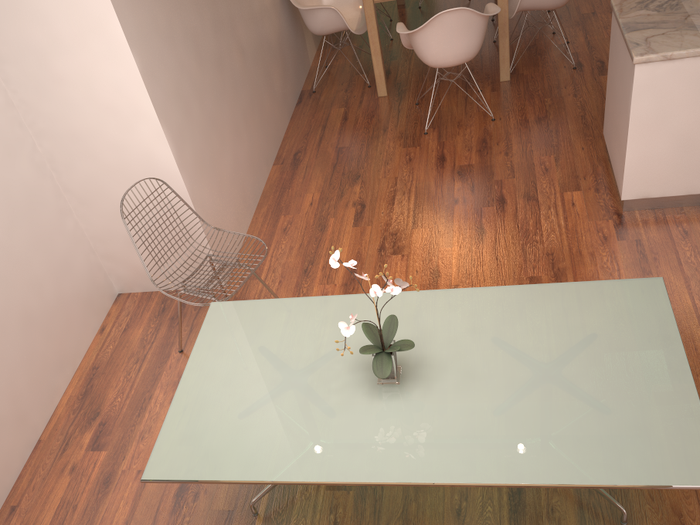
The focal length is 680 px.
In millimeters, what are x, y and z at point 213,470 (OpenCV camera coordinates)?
(-473, 720, 2295)

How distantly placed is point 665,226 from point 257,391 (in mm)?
2459

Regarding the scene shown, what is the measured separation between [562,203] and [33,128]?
115 inches

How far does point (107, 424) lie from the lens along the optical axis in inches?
131

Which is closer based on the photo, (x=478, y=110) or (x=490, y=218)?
(x=490, y=218)

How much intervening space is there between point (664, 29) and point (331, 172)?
7.23ft

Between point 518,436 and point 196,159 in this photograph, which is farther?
point 196,159

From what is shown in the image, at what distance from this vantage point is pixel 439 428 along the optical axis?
2.27 meters

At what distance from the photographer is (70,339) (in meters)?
3.68

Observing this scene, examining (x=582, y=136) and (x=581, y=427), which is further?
(x=582, y=136)

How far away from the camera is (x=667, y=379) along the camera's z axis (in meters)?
2.26

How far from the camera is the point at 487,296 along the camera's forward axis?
274cm

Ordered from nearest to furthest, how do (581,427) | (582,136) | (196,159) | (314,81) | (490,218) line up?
(581,427), (196,159), (490,218), (582,136), (314,81)

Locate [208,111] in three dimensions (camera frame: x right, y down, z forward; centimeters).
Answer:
(-81, -86, 401)

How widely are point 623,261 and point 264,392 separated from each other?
6.86 ft

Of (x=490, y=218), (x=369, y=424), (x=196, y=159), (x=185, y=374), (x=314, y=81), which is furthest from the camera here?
(x=314, y=81)

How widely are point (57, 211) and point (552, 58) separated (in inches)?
154

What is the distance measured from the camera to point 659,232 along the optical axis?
12.2ft

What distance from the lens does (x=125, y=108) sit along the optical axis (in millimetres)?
3375

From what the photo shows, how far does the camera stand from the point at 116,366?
3664mm

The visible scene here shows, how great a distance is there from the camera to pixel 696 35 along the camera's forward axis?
134 inches

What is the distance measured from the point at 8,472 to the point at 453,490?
208 cm

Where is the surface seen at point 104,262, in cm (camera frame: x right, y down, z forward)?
(-146, 0, 404)
